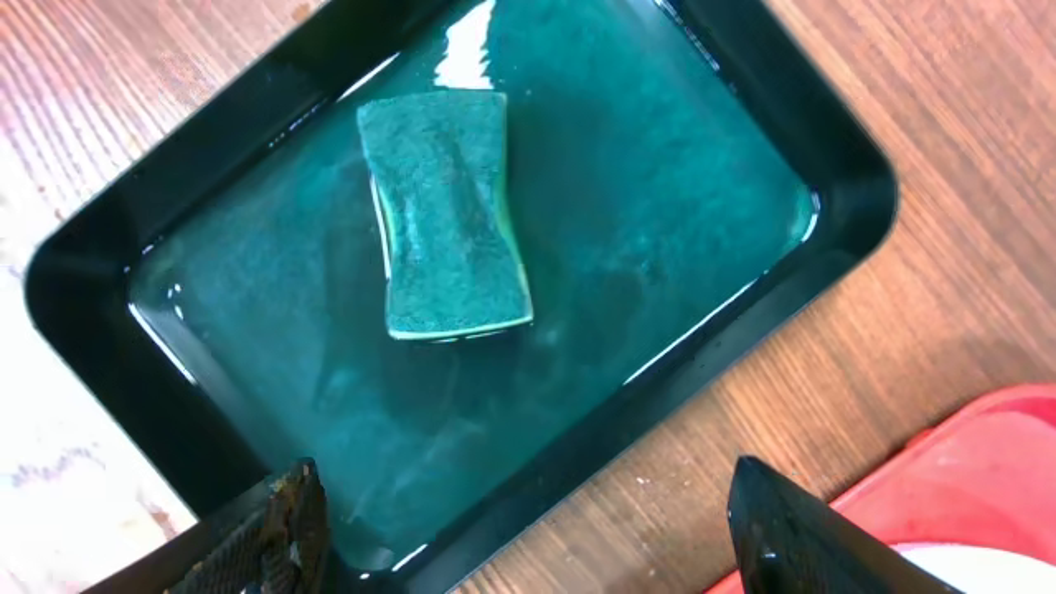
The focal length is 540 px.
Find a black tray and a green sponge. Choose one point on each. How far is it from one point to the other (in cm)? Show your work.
Black tray: at (858, 182), depth ≈ 20.4 cm
Green sponge: at (446, 215), depth ≈ 19.8 cm
Difference across the image ≈ 15.8 cm
Depth difference = 20.4 - 19.8 = 0.6 cm
Straight-line distance = √(difference across the image² + depth difference²) = √(15.8² + 0.6²) = 15.8 cm
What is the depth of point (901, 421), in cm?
23.0
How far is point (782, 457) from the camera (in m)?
0.23
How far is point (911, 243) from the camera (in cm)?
22.9
